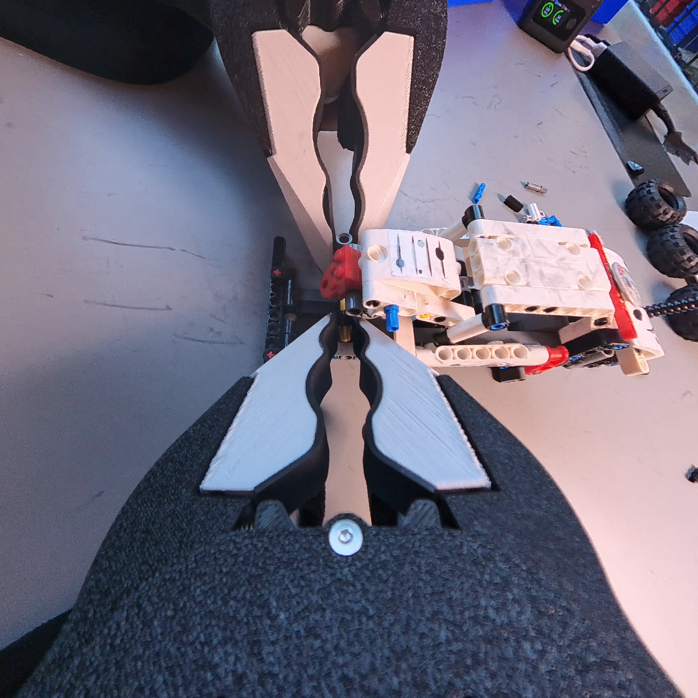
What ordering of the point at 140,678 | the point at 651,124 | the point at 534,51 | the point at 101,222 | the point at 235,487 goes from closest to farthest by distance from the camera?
1. the point at 140,678
2. the point at 235,487
3. the point at 101,222
4. the point at 534,51
5. the point at 651,124

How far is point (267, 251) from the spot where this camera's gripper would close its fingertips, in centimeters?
7.5

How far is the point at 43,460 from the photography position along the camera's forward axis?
0.121m

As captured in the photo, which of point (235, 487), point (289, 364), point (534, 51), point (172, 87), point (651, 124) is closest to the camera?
point (235, 487)

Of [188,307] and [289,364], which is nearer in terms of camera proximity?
[289,364]

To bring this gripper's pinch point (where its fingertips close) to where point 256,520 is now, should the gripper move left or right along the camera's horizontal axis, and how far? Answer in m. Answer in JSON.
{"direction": "left", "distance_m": 0.019}

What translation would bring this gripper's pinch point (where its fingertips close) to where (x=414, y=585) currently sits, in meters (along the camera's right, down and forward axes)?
(0.010, 0.051, -0.107)

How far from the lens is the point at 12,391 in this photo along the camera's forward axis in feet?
0.411

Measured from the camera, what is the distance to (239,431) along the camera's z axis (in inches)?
3.00

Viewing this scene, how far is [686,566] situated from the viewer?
0.192m

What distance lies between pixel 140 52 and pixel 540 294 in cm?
27.7

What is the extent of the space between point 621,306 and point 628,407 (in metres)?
0.147

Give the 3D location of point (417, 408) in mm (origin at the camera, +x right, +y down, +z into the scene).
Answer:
(20, 17, 84)

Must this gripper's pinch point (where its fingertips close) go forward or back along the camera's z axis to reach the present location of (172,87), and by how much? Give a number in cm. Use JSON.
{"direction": "forward", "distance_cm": 4.9}

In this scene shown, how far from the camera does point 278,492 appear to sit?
0.065m

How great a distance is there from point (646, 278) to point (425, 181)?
9.58 inches

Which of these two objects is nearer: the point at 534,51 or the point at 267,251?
the point at 267,251

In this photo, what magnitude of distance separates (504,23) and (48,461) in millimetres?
640

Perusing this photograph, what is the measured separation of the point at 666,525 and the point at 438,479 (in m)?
0.253

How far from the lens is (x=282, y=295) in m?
0.161

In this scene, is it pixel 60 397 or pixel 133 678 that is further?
pixel 60 397

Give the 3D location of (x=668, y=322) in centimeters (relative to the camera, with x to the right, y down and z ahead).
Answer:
(30.0, -2.5, 27.5)

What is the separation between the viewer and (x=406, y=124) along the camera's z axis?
5.07 inches

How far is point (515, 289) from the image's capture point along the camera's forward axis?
11.4cm

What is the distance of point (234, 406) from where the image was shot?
8.4cm

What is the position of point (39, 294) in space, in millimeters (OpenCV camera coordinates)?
(-148, -26, 140)

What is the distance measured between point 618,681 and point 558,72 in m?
0.588
